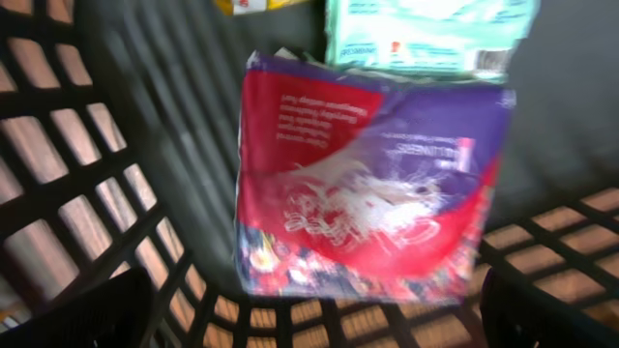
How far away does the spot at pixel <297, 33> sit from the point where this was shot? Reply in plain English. The range from the camera to the spot at pixel <297, 33> is 18.1cm.
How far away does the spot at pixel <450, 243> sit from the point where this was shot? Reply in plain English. The range from the camera to the spot at pixel <450, 243> is 16.3cm.
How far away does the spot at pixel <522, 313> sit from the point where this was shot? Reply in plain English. The range from the camera to the spot at pixel <522, 313> is 7.0cm.
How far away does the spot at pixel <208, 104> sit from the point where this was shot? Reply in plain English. The range from the camera to the spot at pixel <208, 104> is 18.8cm.
